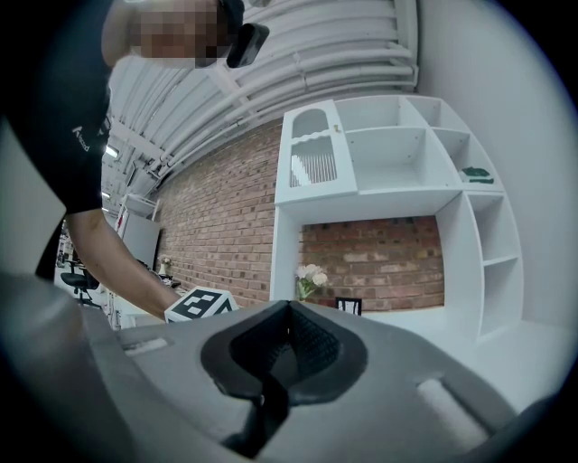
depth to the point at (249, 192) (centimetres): 109.7
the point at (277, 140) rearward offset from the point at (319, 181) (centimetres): 68.1
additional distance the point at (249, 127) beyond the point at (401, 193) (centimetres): 109.7
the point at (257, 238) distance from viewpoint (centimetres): 93.4
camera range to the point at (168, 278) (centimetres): 116.6
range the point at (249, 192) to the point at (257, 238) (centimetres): 42.5
